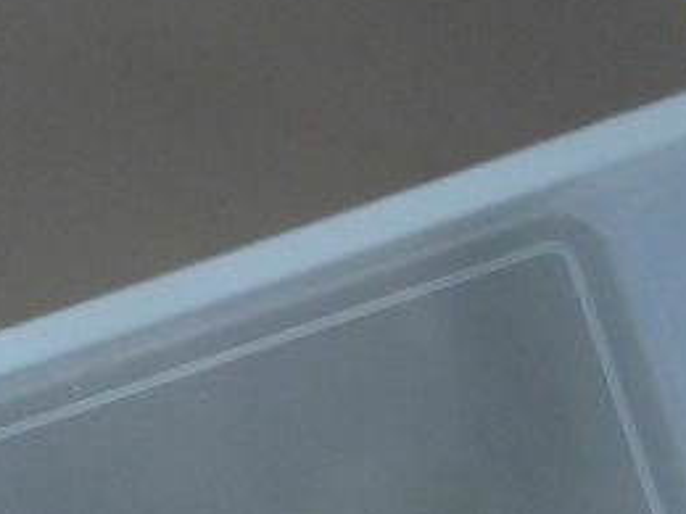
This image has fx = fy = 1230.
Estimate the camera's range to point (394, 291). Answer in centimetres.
23.2 centimetres

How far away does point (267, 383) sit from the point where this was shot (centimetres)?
23.1 centimetres

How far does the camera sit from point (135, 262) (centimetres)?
23.0 centimetres

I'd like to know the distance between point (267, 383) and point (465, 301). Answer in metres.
0.040 metres

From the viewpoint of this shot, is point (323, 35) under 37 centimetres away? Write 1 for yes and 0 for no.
1

